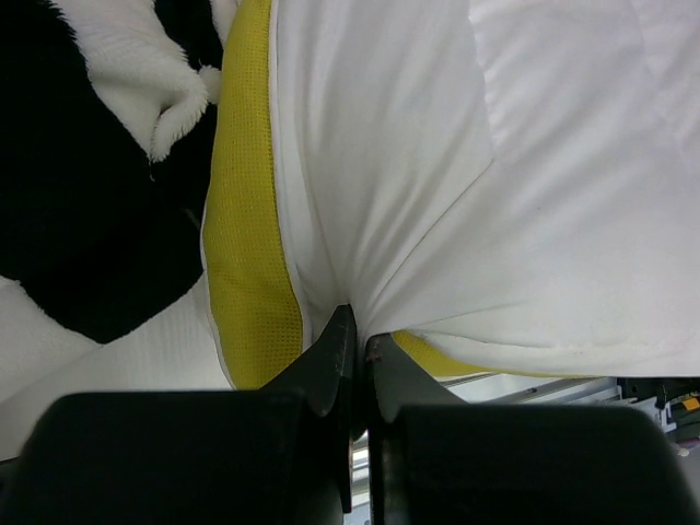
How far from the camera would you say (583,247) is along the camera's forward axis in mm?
184

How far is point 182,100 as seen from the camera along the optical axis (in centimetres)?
15.6

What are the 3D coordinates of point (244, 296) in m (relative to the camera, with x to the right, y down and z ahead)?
(-0.038, 0.012, 0.146)

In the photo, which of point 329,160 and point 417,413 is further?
point 329,160

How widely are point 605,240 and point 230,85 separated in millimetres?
170

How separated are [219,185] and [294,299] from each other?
49 mm

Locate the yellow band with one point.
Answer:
[245,252]

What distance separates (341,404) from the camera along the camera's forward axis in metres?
0.07

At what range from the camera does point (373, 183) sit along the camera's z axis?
0.15 metres

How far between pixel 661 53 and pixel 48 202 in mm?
289

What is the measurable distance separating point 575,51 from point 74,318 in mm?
245

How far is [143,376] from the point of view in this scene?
0.25 metres

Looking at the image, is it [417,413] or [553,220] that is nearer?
[417,413]

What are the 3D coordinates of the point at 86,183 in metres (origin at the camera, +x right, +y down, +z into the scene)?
(-0.087, -0.026, 0.137)

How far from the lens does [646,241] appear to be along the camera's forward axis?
0.20 metres

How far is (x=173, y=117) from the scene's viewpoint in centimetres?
15.7

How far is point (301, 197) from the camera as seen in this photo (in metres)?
0.15
